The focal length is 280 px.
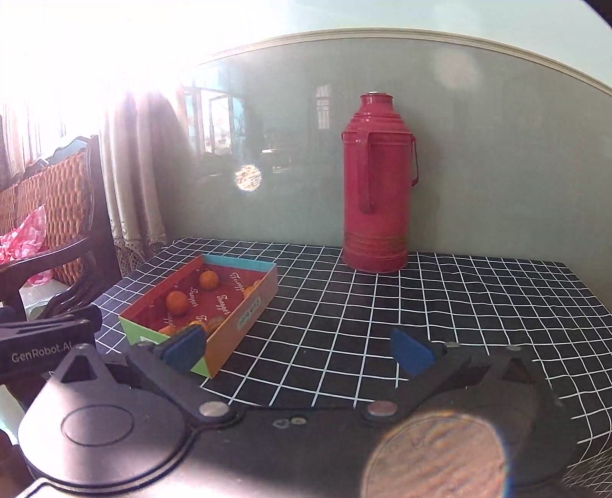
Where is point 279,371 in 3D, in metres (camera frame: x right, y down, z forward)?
(-0.027, 0.141, 0.345)

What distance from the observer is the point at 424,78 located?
1.666 feet

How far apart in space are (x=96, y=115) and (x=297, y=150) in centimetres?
65.0

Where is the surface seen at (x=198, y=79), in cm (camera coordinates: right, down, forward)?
(-28.9, -51.4, 65.5)

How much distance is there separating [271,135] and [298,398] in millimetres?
605

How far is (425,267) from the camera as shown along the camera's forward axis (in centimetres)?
58.4

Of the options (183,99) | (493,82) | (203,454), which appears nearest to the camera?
(203,454)

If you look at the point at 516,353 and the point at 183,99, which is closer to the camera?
the point at 516,353

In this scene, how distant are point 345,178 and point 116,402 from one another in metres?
0.559

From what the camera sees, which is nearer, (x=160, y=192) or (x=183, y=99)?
(x=183, y=99)

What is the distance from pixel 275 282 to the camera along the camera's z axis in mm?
504

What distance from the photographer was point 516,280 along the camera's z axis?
49.0cm

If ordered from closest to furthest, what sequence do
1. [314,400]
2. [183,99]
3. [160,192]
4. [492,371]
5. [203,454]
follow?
1. [203,454]
2. [492,371]
3. [314,400]
4. [183,99]
5. [160,192]

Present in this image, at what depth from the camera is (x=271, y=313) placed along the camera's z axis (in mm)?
463

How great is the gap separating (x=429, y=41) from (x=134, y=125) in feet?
2.653

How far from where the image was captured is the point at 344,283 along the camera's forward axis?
0.541 metres

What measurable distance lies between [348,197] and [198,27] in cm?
68.4

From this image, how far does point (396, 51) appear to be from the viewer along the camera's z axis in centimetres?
50.0

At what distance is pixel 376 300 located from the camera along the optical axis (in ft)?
1.574

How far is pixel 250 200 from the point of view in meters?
0.753

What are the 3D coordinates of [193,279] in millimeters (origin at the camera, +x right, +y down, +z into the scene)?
(-207, 38, 527)

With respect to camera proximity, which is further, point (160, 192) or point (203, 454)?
point (160, 192)

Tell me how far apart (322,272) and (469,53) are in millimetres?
636
